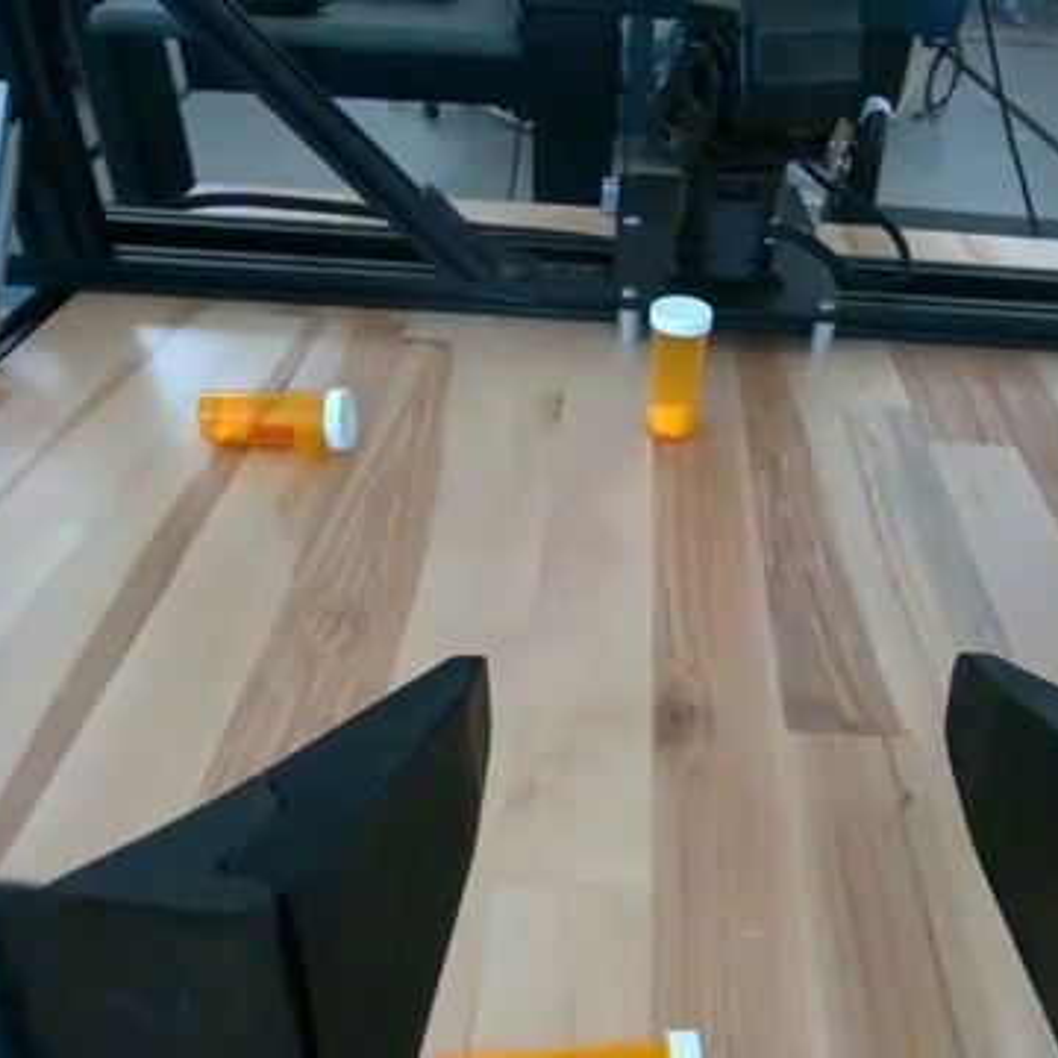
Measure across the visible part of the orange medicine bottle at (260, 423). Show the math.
Real span ~ 6.8 cm
Edge pixels: (198, 425), (357, 420)
Apparent span = sqrt((357 - 198)**2 + (425 - 420)**2) = 159 px
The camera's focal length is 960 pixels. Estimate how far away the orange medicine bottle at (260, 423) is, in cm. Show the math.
Distance from the camera = focal length * real span / apparent span = 960 * 6.8 / 159 = 41.1 cm
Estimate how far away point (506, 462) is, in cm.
42.6
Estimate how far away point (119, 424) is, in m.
0.43
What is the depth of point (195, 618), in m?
0.34
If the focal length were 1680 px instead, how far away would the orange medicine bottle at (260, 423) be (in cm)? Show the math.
Distance from the camera = focal length * real span / apparent span = 1680 * 6.8 / 159 = 71.8 cm
